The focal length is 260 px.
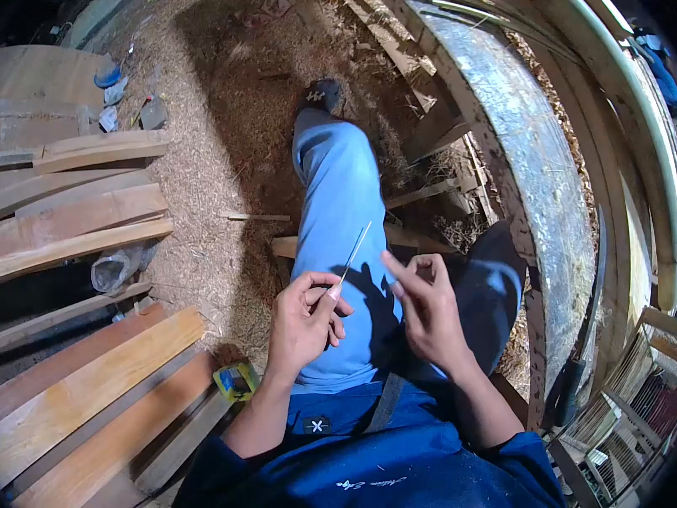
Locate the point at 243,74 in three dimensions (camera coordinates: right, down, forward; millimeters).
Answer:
(-359, -705, 788)

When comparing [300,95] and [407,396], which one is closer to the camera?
[407,396]

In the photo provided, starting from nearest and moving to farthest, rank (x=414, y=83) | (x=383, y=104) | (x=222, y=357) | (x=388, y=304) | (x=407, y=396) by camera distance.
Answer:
1. (x=407, y=396)
2. (x=388, y=304)
3. (x=414, y=83)
4. (x=383, y=104)
5. (x=222, y=357)

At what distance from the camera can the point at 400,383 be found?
0.323m

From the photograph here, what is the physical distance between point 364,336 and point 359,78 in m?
0.816

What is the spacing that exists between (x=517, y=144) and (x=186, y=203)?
0.941m

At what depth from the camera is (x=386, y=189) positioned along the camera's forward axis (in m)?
0.753

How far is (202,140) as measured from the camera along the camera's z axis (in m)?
0.792

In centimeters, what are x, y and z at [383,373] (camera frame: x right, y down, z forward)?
(6.6, 17.1, 34.2)

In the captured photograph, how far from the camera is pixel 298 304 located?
0.295 metres

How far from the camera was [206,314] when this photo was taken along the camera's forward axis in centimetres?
82.9

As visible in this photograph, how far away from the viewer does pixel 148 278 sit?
2.787ft

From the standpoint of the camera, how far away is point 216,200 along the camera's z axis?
0.797 meters

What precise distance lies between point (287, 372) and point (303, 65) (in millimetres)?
967

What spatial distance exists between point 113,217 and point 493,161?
1.000 metres

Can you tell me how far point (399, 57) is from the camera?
58.7cm

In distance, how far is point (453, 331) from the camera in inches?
10.66

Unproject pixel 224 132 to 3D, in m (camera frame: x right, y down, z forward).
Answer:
(-0.402, -0.435, 0.791)

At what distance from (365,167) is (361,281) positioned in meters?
0.161

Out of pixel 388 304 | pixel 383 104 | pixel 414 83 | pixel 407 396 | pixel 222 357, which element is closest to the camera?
pixel 407 396

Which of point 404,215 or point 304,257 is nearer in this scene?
point 304,257

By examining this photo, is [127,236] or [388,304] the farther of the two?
[127,236]

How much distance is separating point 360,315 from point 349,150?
0.230m
